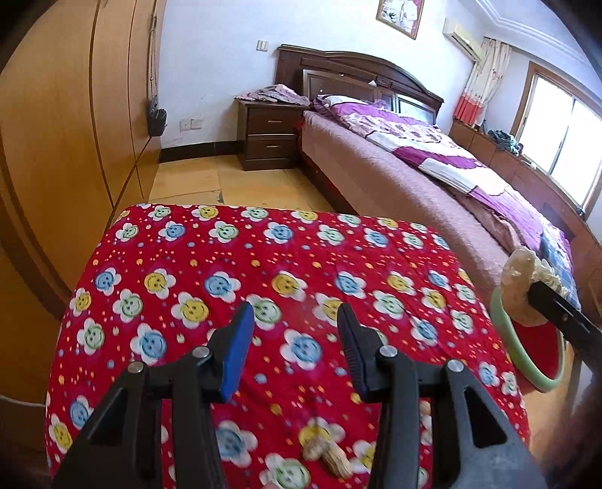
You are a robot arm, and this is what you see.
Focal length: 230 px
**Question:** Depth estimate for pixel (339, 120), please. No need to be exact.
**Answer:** Around 1.3 metres.

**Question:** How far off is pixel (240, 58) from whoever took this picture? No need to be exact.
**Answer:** Estimated at 1.2 metres.

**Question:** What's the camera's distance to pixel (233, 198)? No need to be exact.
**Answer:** 1.3 metres, roughly.

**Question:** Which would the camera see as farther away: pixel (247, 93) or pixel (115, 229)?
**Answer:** I think pixel (247, 93).

